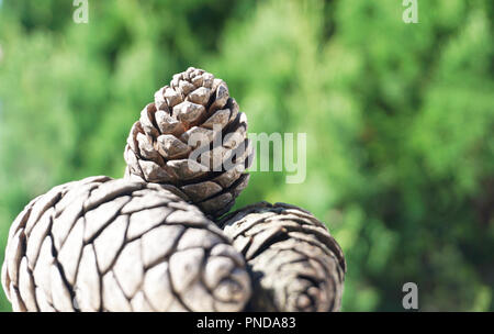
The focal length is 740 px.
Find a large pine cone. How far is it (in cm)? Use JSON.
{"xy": [179, 147], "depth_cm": 37.5}
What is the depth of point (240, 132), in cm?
38.5
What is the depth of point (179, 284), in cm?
32.3
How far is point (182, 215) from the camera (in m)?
0.341
